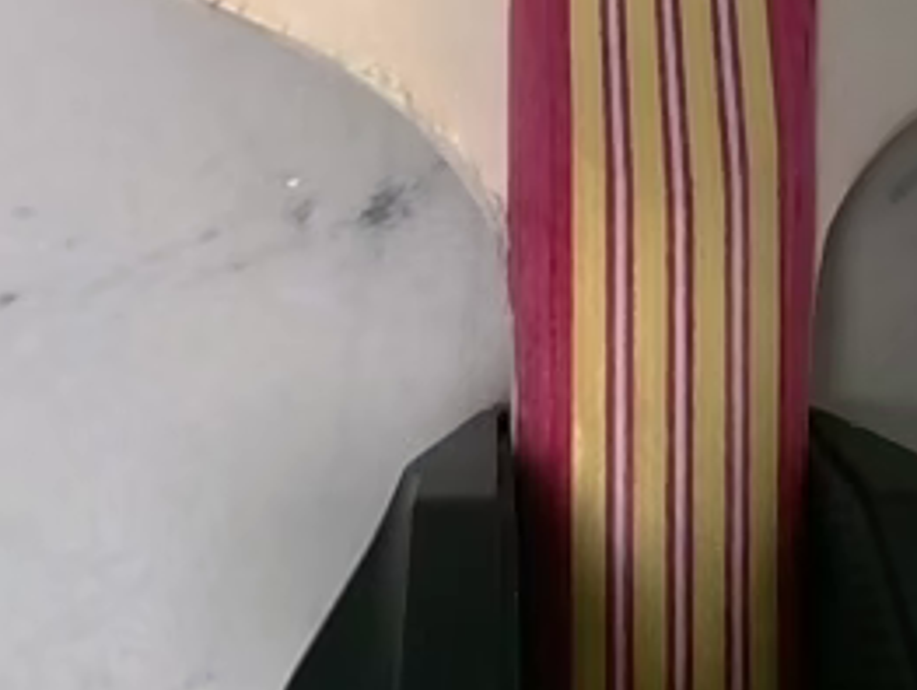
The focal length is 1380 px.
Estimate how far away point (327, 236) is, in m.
0.143
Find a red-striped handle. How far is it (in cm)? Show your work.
Location: (663, 516)
Edges: (515, 453), (805, 449)
Apparent size = sqrt((805 - 515)^2 + (453 - 449)^2) = 290 px
Physical size: about 2.5 cm
Depth = focal length * physical size / apparent size = 1380 * 2.5 / 290 = 11.9 cm
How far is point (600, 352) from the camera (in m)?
0.114
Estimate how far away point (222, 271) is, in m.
0.142
